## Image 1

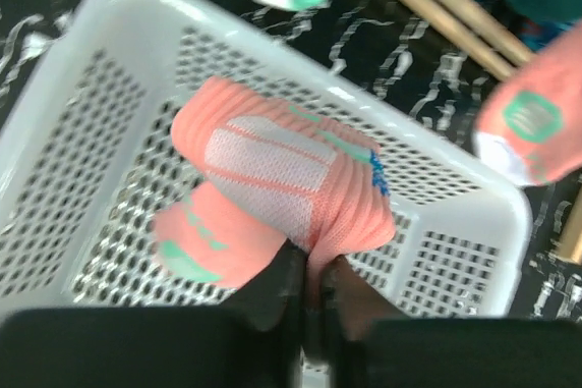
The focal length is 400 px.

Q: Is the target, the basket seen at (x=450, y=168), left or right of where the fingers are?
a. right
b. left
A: a. right
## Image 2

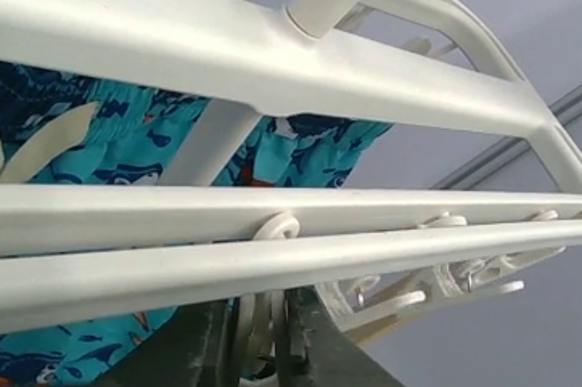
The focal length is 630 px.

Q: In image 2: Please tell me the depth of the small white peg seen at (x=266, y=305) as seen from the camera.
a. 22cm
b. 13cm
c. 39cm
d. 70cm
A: b. 13cm
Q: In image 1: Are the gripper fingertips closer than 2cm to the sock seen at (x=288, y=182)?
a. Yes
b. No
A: b. No
